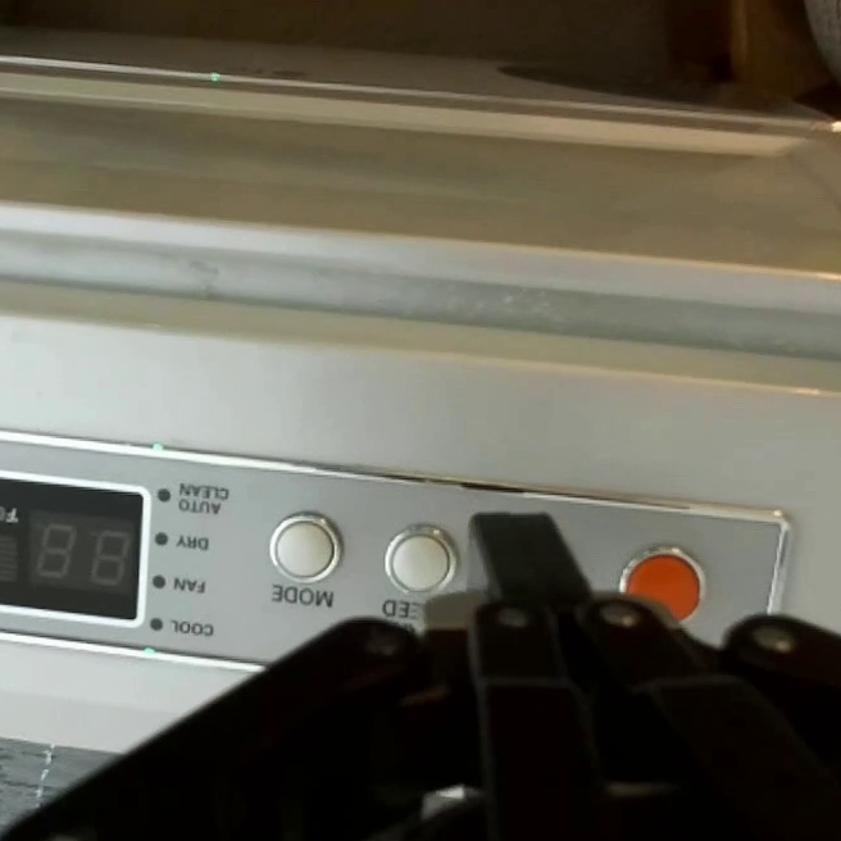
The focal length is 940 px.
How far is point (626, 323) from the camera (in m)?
0.21
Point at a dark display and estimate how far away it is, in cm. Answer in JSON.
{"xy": [57, 548], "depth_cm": 21.4}
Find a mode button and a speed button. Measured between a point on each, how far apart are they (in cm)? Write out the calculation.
Mode button: pixel (305, 548), depth ≈ 20.8 cm
Speed button: pixel (421, 559), depth ≈ 20.6 cm
Gap across the image ≈ 2.6 cm
Depth gap = 20.8 - 20.6 = 0.2 cm
Distance = sqrt(gap across the image^2 + depth gap^2) = sqrt(2.6^2 + 0.2^2) = 2.6 cm
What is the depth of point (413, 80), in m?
0.38
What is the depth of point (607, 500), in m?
0.20
